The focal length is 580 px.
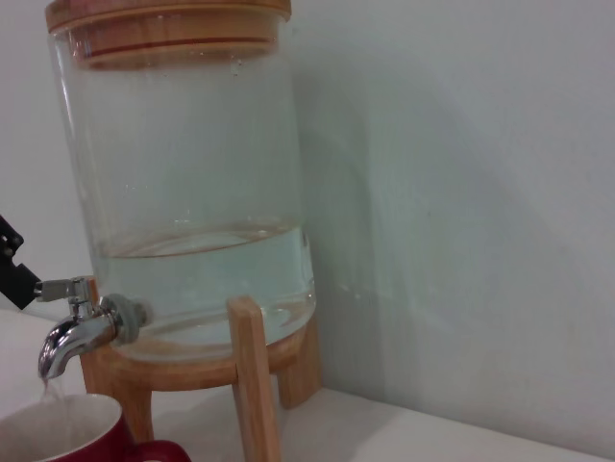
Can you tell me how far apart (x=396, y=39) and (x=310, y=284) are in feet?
0.610

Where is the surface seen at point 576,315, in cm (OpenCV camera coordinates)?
(17.5, 5.4, 39.3)

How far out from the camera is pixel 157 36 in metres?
0.320

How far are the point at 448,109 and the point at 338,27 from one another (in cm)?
10.8

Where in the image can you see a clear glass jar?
(192, 173)

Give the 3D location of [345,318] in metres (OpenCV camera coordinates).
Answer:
(0.028, 0.074, 0.511)

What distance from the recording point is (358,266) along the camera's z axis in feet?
1.603

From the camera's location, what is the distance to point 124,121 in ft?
1.109

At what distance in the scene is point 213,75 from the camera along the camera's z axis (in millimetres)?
338

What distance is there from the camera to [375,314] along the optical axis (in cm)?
49.1

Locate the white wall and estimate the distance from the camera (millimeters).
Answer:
(461, 192), 419 millimeters

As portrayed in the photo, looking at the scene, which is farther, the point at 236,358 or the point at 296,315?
the point at 296,315

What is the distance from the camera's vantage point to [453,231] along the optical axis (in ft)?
1.411

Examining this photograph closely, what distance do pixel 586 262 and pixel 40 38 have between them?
618mm

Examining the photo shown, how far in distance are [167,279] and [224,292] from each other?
3.5 cm

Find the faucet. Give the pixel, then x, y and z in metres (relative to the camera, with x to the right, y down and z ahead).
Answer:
(79, 332), at (-0.139, 0.058, 0.346)

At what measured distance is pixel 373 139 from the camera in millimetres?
450

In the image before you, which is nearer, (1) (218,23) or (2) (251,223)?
(1) (218,23)

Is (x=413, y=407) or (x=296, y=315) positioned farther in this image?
(x=413, y=407)

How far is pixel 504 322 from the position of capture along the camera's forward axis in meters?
0.424
